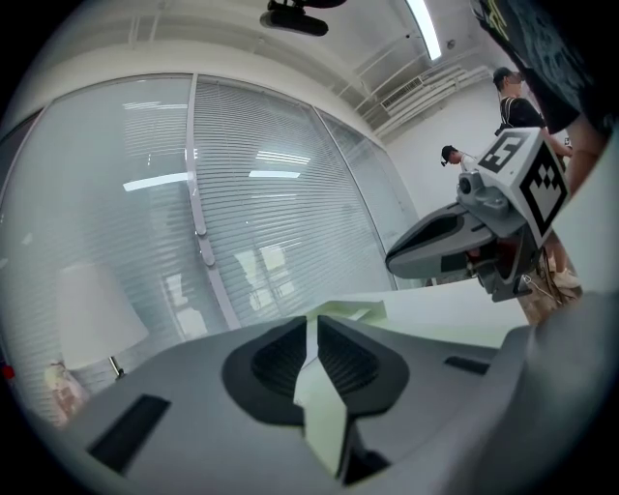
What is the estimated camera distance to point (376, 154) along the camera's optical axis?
1.640m

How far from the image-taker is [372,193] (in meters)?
1.103

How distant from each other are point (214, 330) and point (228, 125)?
0.834m

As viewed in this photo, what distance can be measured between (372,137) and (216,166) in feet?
8.061

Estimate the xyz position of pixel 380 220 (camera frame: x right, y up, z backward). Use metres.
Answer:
(0.542, 0.216, -1.034)

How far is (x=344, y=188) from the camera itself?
894 mm

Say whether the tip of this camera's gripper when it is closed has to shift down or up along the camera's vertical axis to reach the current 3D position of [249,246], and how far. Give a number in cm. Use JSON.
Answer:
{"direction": "up", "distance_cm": 6.5}

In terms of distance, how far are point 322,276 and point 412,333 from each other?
0.412 meters

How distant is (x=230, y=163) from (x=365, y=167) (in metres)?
1.169

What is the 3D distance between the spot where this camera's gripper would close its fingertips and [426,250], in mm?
111

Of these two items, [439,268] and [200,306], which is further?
[200,306]

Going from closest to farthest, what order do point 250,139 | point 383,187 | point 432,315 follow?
point 432,315, point 250,139, point 383,187

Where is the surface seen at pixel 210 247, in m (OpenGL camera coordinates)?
(-0.283, 0.007, -0.376)

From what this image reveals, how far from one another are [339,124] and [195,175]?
1.549m

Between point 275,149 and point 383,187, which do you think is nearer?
point 275,149

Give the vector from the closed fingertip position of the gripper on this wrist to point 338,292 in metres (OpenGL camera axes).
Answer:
(0.123, -0.141, -0.527)

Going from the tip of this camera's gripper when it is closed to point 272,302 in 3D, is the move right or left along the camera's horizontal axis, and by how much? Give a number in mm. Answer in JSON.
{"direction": "left", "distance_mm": 130}

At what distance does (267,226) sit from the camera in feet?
1.711

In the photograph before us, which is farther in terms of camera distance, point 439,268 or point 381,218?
point 381,218

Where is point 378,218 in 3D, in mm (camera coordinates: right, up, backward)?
(522, 236, -1025)

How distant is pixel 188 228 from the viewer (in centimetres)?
35.7

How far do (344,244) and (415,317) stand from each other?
1.679 ft

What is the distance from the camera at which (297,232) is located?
59.4cm

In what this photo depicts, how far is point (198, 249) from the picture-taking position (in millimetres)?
364

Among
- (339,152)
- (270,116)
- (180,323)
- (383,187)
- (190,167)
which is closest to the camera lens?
(180,323)

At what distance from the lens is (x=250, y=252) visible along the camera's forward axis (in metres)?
0.464

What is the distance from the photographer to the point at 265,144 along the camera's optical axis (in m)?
0.608
